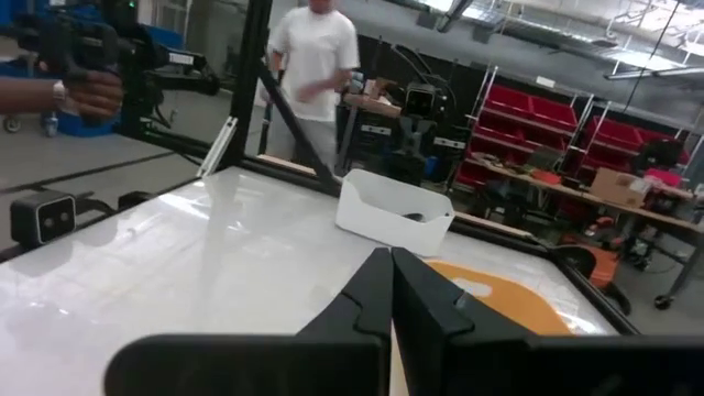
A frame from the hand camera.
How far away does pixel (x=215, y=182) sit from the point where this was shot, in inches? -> about 25.7 inches
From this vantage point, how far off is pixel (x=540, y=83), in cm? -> about 426.1 centimetres
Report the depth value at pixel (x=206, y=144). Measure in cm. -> about 80.9 centimetres
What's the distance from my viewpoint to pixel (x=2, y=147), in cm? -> about 250.7 centimetres
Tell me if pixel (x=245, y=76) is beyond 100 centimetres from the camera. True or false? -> false
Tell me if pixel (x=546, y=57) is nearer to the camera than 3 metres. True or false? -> false
